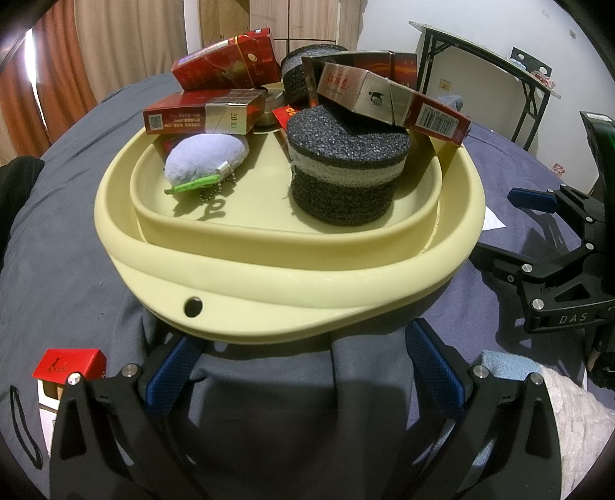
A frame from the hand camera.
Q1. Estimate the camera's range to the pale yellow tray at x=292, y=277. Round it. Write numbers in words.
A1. seven centimetres

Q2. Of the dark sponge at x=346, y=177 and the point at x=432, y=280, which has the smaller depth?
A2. the point at x=432, y=280

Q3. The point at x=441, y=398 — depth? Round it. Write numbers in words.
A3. seven centimetres

